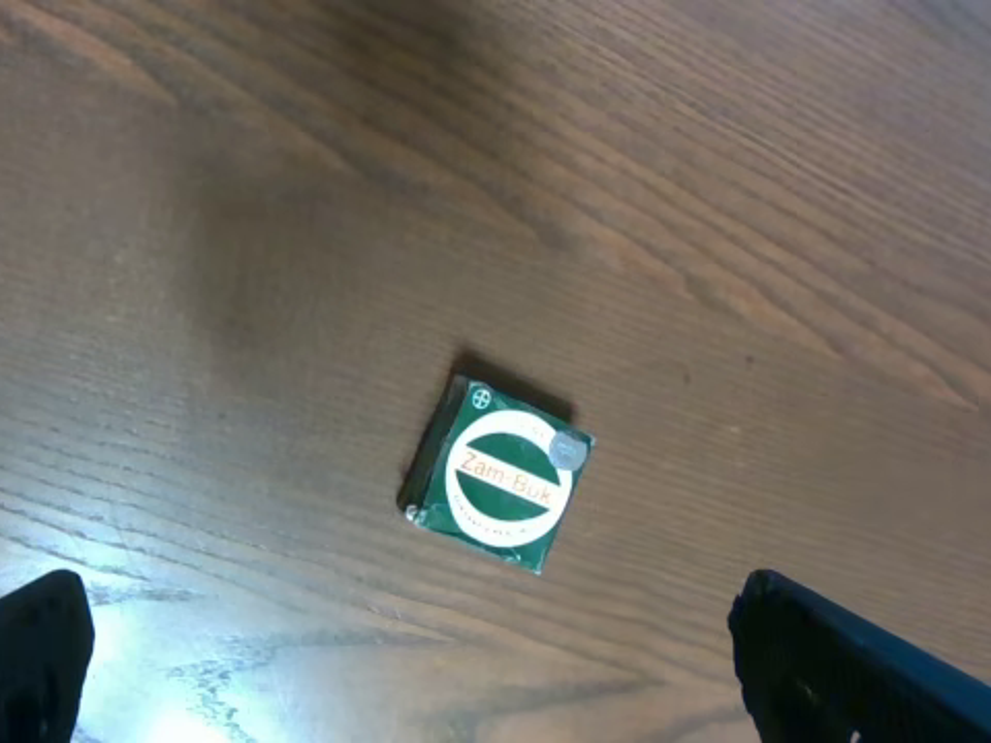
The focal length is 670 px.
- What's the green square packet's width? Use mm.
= 65
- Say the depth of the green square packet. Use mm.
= 270
